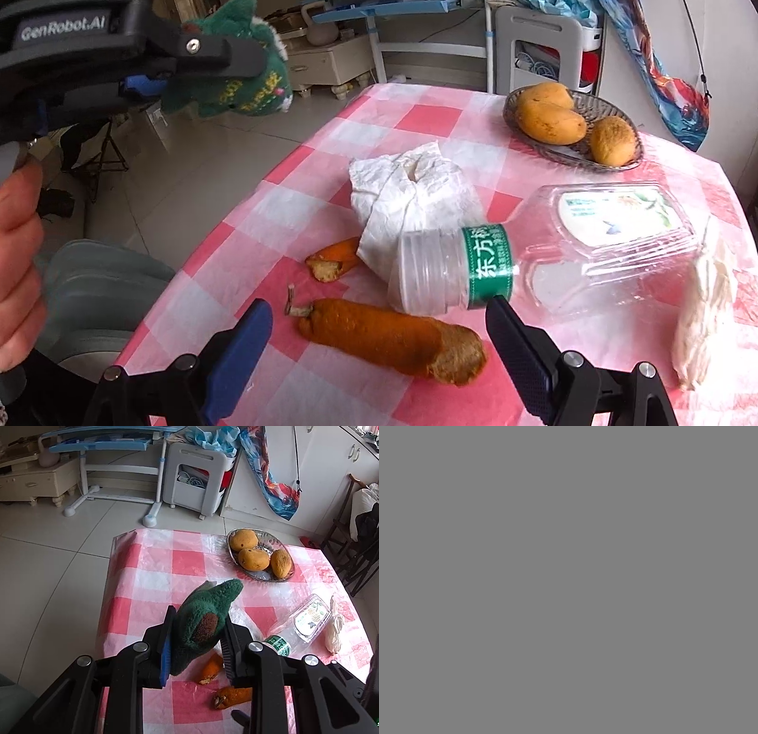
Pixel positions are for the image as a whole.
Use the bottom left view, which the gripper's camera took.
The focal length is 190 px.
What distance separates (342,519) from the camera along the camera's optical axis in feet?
3.548

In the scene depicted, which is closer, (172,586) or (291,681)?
(291,681)

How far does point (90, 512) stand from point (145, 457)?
54.1cm

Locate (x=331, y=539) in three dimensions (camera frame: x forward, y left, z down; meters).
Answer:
(1.211, -1.183, -0.304)

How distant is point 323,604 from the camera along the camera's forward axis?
24.5cm

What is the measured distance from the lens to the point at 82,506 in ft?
3.696

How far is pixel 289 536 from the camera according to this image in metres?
1.305

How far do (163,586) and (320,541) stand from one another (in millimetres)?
1598

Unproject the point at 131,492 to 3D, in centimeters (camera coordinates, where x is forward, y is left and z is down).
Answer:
(131.3, 46.4, -67.6)

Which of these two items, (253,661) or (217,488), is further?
(217,488)

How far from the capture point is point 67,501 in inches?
45.04

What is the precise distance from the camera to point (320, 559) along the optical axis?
1.362 feet

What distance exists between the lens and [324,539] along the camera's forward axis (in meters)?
1.254

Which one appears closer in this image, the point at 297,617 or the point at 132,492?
the point at 297,617

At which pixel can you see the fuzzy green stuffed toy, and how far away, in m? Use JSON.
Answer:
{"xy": [205, 624], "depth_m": 0.094}

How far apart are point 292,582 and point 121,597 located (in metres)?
0.320

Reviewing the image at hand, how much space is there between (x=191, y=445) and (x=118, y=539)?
855 millimetres

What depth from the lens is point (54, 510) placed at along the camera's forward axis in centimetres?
105.4
